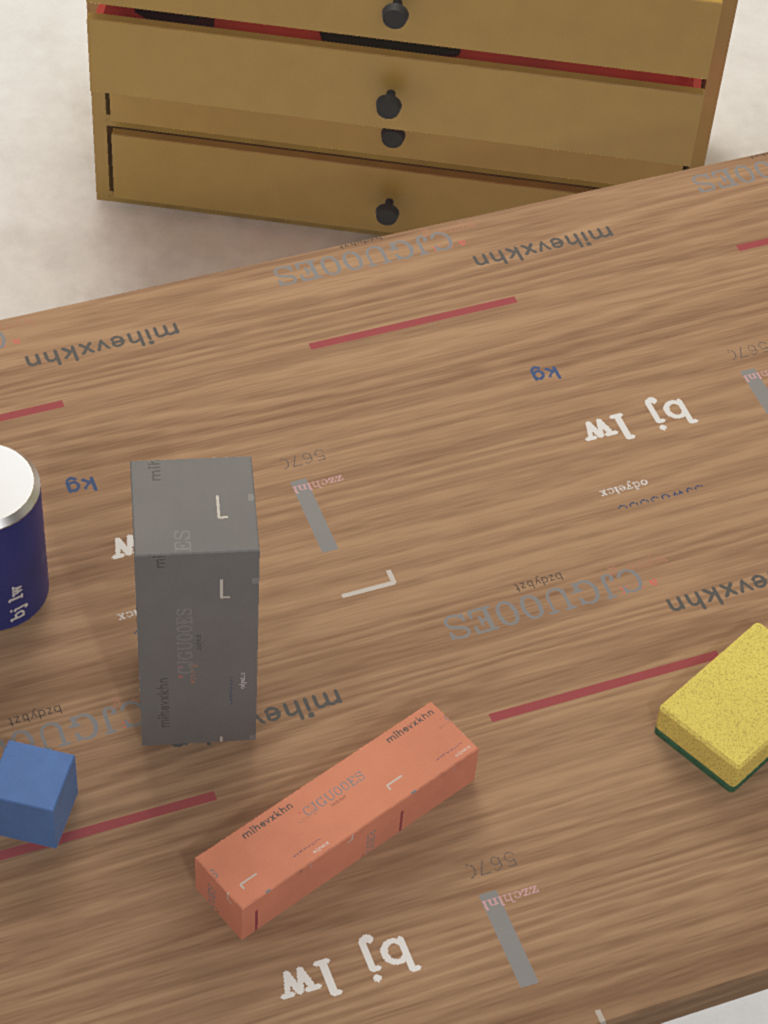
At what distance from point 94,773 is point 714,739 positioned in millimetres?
390

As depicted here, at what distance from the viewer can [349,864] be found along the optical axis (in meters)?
1.447

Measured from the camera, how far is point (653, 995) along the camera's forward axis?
1.403 meters

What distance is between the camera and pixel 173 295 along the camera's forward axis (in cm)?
176.0

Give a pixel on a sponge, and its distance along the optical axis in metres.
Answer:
[723, 713], 1.503 metres

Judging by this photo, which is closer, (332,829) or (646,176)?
(332,829)

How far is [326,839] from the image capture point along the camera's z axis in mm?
1419

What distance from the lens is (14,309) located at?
267.4 centimetres

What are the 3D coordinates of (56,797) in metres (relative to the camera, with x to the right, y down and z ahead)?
(-0.196, 0.171, 1.420)

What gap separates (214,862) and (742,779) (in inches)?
13.45

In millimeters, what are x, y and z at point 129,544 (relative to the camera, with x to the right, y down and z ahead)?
(-172, 22, 1604)

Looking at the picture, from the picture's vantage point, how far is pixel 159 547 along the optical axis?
1358 millimetres

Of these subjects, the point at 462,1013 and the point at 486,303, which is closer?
the point at 462,1013

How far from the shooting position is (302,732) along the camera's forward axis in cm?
151.2

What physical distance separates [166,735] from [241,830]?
102 millimetres

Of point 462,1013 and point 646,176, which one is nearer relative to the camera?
point 462,1013

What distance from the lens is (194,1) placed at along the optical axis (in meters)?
2.436

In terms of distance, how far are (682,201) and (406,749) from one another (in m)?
0.597
